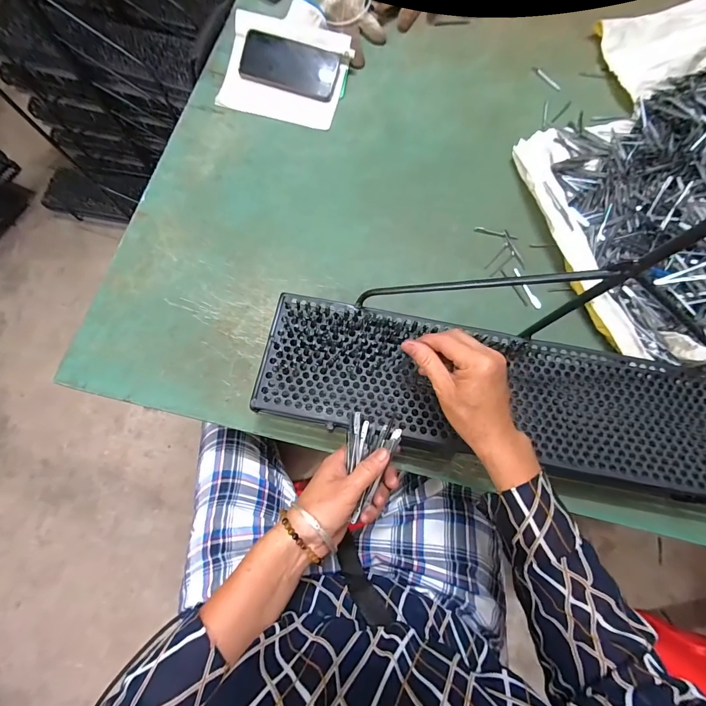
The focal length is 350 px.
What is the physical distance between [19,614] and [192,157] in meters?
1.243

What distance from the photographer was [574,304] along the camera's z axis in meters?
0.338

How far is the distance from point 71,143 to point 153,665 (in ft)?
4.925

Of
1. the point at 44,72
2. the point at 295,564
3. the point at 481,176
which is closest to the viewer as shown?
the point at 295,564

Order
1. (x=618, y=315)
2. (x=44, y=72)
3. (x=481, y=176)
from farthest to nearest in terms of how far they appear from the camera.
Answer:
(x=44, y=72) > (x=481, y=176) > (x=618, y=315)

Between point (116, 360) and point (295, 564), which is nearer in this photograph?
point (295, 564)

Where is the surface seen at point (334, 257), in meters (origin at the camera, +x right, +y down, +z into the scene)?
(-0.027, -0.145, 0.527)

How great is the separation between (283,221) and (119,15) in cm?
85.4

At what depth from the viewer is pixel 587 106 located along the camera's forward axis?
61.5cm

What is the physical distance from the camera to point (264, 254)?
20.24 inches

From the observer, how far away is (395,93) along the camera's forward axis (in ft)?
2.034

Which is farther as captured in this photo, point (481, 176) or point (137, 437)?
point (137, 437)

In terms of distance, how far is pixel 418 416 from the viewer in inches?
15.34

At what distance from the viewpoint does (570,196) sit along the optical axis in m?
0.542

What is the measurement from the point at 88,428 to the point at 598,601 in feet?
4.087

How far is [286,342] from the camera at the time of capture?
40.7 cm

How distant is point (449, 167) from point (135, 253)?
505 millimetres

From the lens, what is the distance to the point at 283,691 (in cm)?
24.0

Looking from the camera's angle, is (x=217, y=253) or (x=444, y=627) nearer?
(x=444, y=627)

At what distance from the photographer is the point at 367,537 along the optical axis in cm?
46.2

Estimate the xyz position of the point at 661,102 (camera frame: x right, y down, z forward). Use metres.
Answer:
(0.503, -0.408, 0.568)

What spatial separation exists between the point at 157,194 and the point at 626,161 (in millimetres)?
740

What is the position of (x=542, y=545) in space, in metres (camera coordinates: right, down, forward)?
(0.157, 0.159, 0.288)
